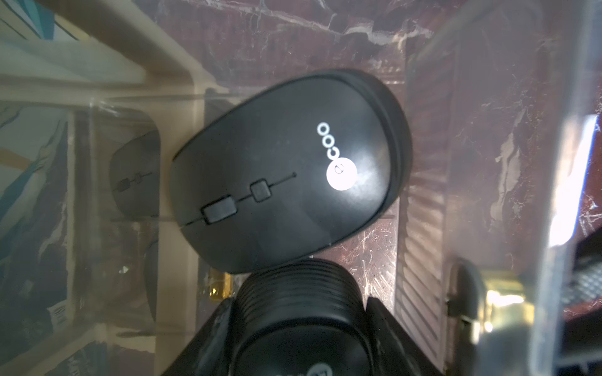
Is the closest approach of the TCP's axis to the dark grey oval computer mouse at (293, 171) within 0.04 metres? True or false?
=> false
